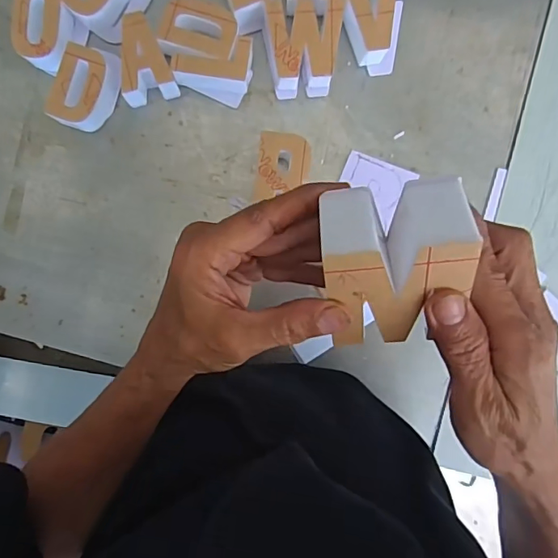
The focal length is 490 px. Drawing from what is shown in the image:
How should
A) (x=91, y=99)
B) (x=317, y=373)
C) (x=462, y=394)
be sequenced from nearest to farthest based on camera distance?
(x=462, y=394) < (x=317, y=373) < (x=91, y=99)

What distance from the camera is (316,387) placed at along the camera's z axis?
421mm

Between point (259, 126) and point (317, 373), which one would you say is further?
point (259, 126)

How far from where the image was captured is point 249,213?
0.857ft

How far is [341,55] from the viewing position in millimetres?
557

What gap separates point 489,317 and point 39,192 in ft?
1.661

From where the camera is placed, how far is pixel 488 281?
0.261m

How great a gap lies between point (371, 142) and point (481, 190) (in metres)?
0.135

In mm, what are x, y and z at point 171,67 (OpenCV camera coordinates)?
(-118, -230, 513)

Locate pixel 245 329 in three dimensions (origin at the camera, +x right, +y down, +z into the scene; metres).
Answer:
(-0.019, 0.027, 0.260)

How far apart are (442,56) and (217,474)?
508mm

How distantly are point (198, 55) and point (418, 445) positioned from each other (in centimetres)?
43.7

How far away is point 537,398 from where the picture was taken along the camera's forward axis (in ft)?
0.840

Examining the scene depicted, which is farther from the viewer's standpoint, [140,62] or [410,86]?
[410,86]

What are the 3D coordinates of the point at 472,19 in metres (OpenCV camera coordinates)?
(0.215, -0.294, 0.566)

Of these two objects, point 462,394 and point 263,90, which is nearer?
point 462,394

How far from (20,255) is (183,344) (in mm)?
392

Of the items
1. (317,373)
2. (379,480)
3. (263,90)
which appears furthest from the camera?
(263,90)

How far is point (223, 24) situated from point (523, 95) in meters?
0.343

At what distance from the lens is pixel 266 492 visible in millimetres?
290

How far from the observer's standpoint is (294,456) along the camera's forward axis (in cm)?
31.8

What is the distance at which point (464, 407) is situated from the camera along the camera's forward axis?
26.0 centimetres

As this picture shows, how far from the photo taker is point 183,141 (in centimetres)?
55.8
